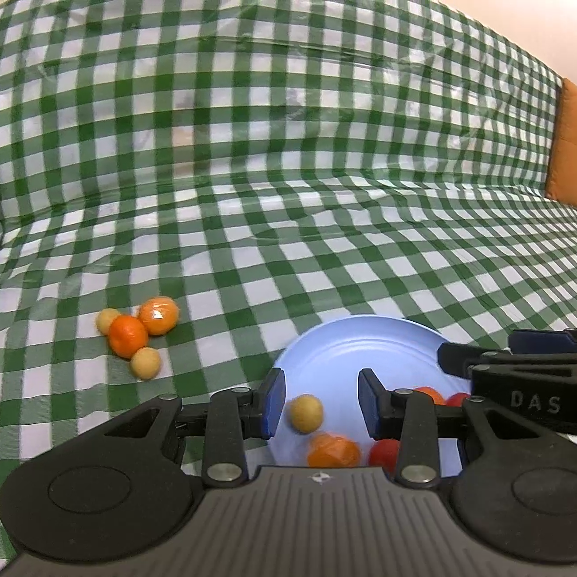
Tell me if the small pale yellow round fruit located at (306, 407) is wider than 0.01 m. Yes.
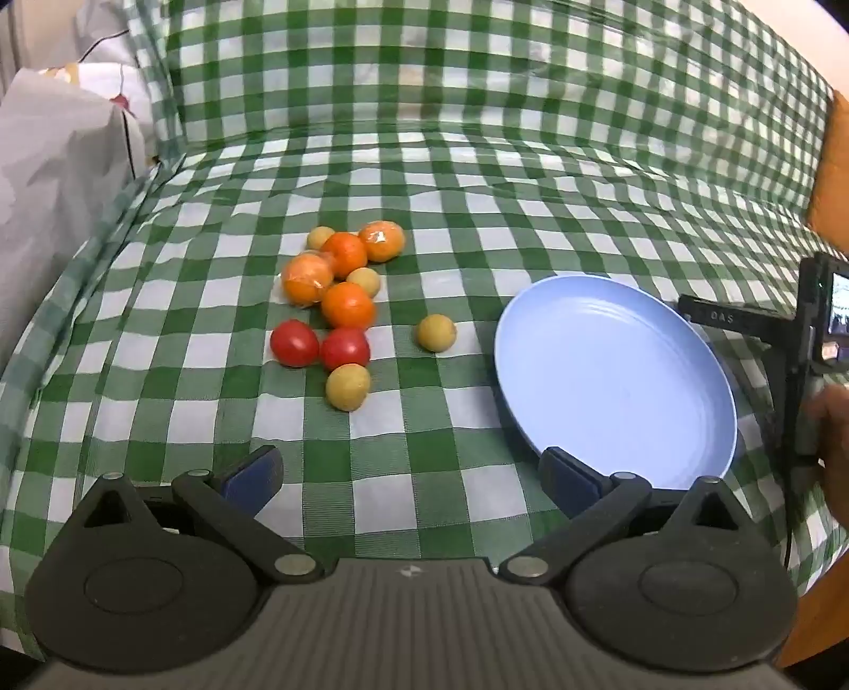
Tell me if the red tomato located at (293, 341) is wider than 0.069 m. No.
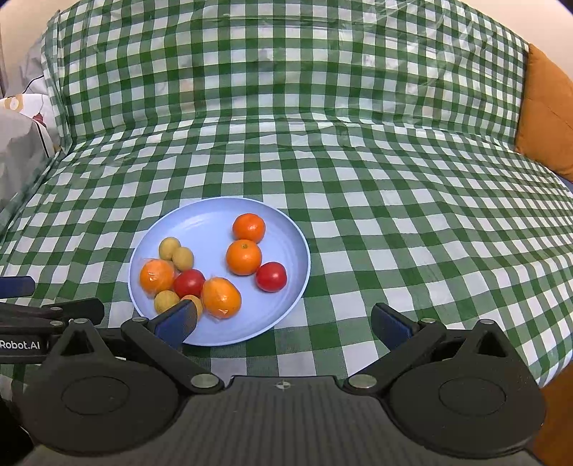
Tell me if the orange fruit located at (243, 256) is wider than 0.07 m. No.
